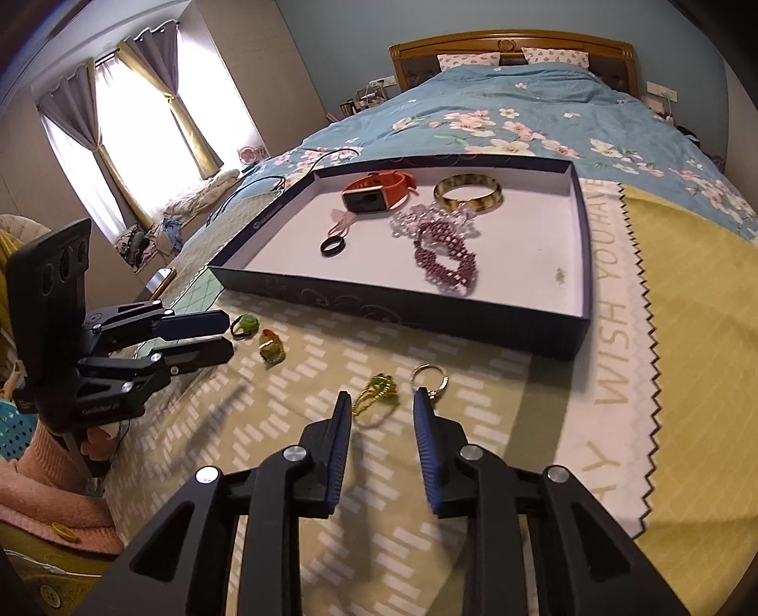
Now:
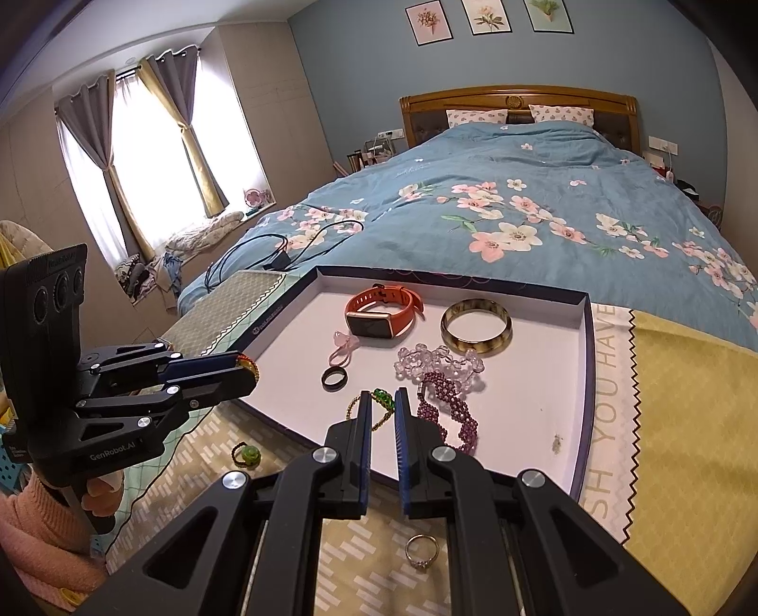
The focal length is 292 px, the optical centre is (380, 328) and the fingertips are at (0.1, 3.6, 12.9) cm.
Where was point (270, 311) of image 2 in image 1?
[270, 208]
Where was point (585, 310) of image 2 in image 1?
[572, 177]
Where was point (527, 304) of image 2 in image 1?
[515, 176]
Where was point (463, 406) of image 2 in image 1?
[460, 244]
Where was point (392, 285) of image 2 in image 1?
[385, 171]
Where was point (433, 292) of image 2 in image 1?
[424, 174]
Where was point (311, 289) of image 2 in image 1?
[309, 191]
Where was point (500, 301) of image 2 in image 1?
[489, 174]
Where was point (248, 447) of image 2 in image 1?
[247, 316]
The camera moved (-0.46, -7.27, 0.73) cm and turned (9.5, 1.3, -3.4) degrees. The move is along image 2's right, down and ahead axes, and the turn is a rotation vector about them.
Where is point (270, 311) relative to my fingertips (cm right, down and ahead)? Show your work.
Match in image 1: (270, 208)
Lens distortion: too large to triangulate
Estimated depth ≈ 29.6 cm
Right of the camera ≈ -11.7 cm
Down from the camera ≈ -1.8 cm
Offset = (right, down, depth) − fingertips = (-11.7, -1.8, 29.6) − (0.1, 3.6, 12.9) = (-11.8, -5.4, 16.7) cm
If I closed now, would that point be between the fingertips? no
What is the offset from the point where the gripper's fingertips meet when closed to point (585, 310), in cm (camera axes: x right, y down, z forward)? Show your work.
Match in image 1: (572, 177)
Lens distortion: too large to triangulate
Estimated depth ≈ 19.9 cm
Right of the camera ≈ 17.1 cm
Down from the camera ≈ -1.5 cm
Offset = (right, down, depth) − fingertips = (17.1, -1.5, 19.9) − (0.1, 3.6, 12.9) = (17.0, -5.1, 7.0) cm
If I closed now, would that point be between the fingertips? no
